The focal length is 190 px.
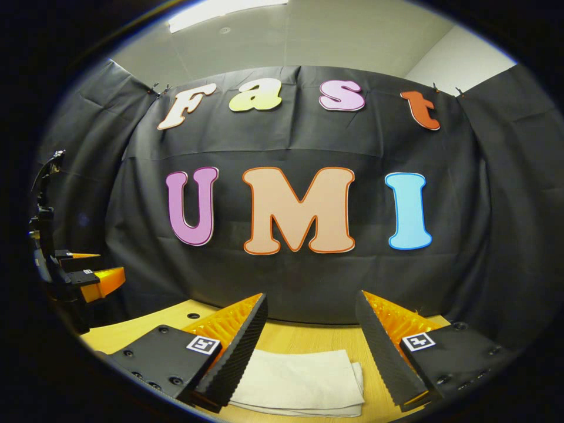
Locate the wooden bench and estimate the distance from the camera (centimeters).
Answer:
(310, 339), 49.1 centimeters

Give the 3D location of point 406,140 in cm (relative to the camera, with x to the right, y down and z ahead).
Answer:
(42.8, -29.7, 52.0)

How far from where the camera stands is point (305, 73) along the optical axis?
1.979 ft

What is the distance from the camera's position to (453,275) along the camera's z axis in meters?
0.435

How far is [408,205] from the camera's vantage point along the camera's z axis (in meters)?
0.492

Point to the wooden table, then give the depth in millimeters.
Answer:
[287, 339], 501 millimeters

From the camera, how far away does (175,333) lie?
6.5cm

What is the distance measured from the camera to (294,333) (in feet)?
1.765

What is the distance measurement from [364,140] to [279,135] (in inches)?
10.89

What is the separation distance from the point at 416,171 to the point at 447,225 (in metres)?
0.247

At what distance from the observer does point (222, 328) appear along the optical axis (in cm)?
8.8

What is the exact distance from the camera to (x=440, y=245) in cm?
46.0

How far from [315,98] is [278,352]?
97.1 cm

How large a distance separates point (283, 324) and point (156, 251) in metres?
0.636

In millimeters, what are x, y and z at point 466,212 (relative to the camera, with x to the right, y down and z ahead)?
(692, 0, 459)

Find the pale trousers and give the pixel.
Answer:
(301, 382)

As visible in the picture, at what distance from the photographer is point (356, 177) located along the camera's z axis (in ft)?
1.711

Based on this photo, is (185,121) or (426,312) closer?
(426,312)
